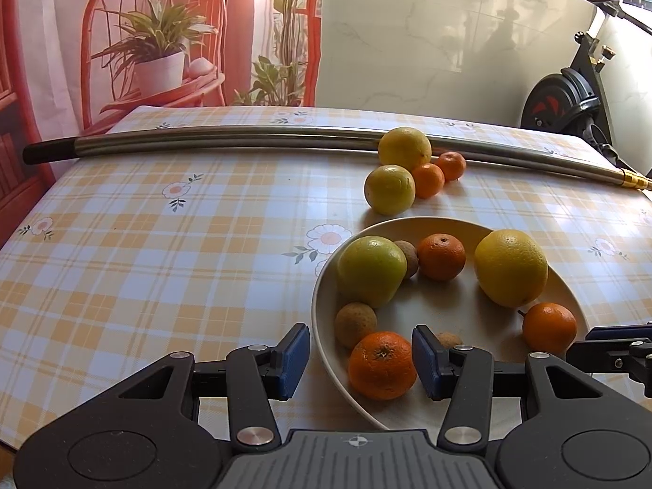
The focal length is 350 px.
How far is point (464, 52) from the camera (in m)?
1.328
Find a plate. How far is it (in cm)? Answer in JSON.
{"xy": [455, 307], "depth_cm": 25.0}
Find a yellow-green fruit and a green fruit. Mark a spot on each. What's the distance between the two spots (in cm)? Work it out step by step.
Yellow-green fruit: at (510, 262), depth ≈ 23.0 cm
Green fruit: at (371, 267), depth ≈ 21.7 cm
Gap across the image ≈ 9.8 cm
Depth gap = 23.0 − 21.7 = 1.3 cm
Total distance = √(gap across the image² + depth gap²) = √(9.8² + 1.3²) = 9.9 cm
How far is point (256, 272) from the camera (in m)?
0.261
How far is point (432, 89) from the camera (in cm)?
143.5
